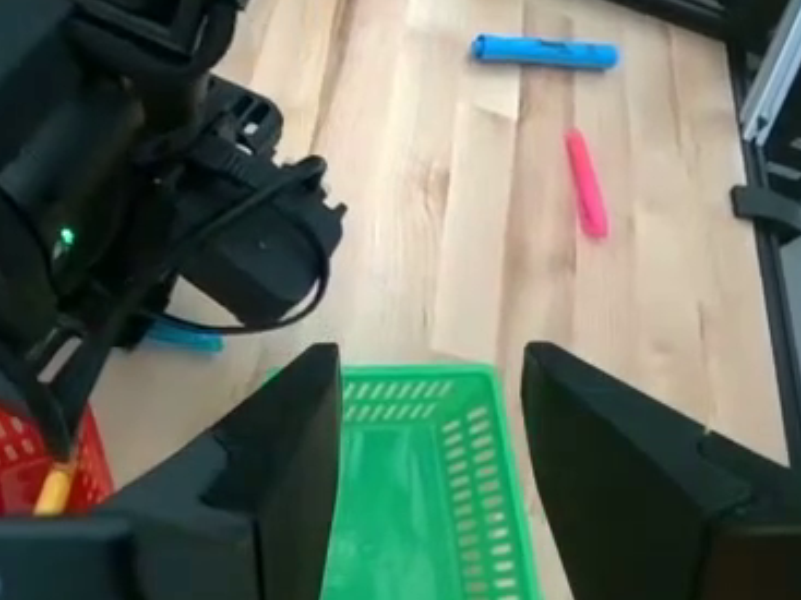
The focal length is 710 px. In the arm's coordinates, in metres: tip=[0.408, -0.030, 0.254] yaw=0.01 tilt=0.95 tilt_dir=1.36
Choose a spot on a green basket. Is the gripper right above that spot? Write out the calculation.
Green basket: pixel (420, 492)
Spot straight below the gripper: (235, 593)
Gap right in the picture: about 0.087 m
Gap up in the picture: about 0.049 m
Picture right, in the arm's axes = (cos(yaw), sin(yaw)) = (cos(0.01), sin(0.01)) = (1.000, 0.010)
Picture up, in the arm's axes = (-sin(yaw), cos(yaw)) = (-0.010, 1.000)
Move = gap right * picture right + gap up * picture up = 0.087 * (1.000, 0.010) + 0.049 * (-0.010, 1.000) = (0.087, 0.050) m
Target = tip + move = (0.408, -0.030) + (0.087, 0.050) = (0.495, 0.020) m
Distance to move = sqrt(0.087^2 + 0.050^2) = 0.100 m
Lined up (within 0.02 m)? 0.100 >= 0.02, so no
